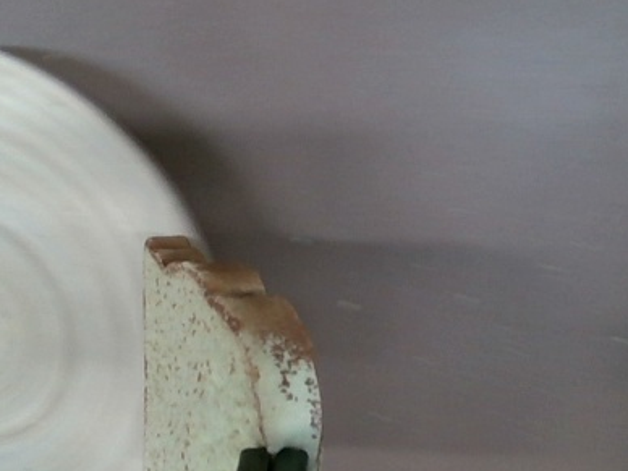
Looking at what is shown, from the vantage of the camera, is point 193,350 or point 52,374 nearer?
point 193,350

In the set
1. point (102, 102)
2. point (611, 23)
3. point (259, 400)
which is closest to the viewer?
point (259, 400)

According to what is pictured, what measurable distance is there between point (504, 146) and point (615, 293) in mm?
94

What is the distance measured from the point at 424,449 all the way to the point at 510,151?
0.16 metres

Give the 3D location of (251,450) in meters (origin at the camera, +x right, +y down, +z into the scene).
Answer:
(-0.015, 0.053, 0.153)

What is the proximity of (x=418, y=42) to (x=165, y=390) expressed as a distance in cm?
19.6

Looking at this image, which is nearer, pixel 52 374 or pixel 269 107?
pixel 269 107

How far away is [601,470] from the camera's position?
329 mm

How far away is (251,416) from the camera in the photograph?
15.3cm

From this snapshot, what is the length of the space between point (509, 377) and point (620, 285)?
0.238 ft

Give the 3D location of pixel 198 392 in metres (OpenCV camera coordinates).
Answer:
(-0.034, 0.046, 0.181)

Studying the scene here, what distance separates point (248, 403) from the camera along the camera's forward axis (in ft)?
0.51

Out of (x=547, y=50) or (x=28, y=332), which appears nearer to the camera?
(x=547, y=50)

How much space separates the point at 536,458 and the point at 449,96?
196 mm

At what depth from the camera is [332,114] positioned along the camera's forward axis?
1.010 feet

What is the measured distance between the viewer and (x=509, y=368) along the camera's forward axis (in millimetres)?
323

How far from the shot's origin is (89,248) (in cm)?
31.4

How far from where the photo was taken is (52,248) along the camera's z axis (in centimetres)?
32.0

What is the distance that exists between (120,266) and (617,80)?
25.5 centimetres

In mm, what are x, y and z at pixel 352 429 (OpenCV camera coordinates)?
(21, 106, 337)

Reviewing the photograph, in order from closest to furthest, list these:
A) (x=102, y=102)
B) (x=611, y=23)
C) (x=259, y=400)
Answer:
(x=259, y=400), (x=611, y=23), (x=102, y=102)

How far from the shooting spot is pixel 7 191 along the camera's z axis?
314 mm

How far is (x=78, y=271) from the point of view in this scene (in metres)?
0.32
